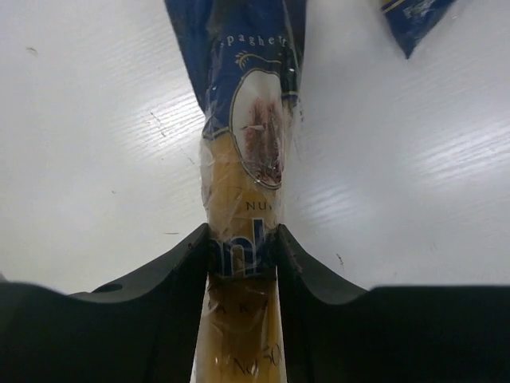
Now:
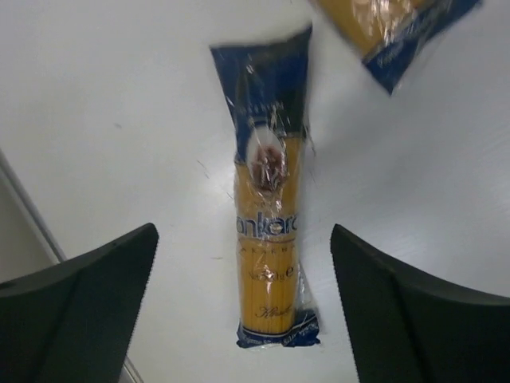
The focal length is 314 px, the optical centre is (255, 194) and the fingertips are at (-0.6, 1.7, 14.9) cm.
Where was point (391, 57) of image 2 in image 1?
[423, 7]
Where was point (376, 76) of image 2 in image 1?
[394, 30]
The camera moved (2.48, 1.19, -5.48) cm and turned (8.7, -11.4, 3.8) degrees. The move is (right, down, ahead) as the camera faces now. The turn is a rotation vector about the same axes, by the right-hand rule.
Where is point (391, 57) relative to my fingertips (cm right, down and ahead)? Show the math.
Match in image 1: (423, 7)
Lens distortion: small
Without the rotation = (423, 7) rotated by (-8.7, 11.4, -3.8) degrees = (482, 35)
Parallax in x = 482 - 391 = 91 px
Pixels from centre = 482 - 255 = 227 px
Depth = (focal length × move right - pixels from centre × move ahead) / parallax = (314 × 2.48 - 227 × (-5.48)) / 91 = (778.72 - (-1243.96)) / 91 = 2022.68 / 91 = 22.2 cm
Right of the camera ≈ 9.8 cm
Down from the camera ≈ -9.8 cm
From the fingertips = (right, down, depth) - fingertips = (9.8, -9.8, 22.2) - (-0.6, 1.7, 14.9) = (10.4, -11.5, 7.3) cm
Between the fingers? no
